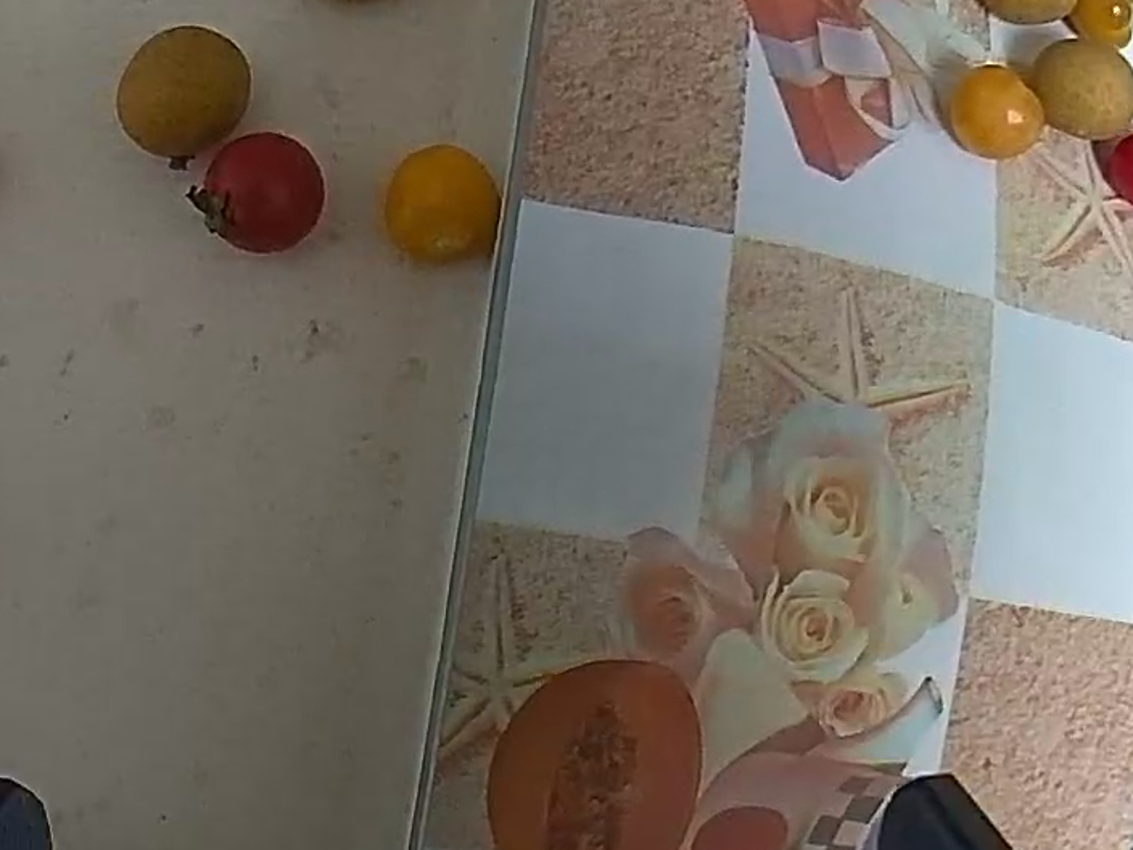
Input: Which direction, left or right, would the smaller orange at pixel 444,202 need to go to end up on the other side of the small red tomato at pixel 264,187 as seen by the camera?
Output: left
Input: To centre the small red tomato at pixel 264,187 in a zoomed-in view, which direction should the view window pan, left or right?
Output: left
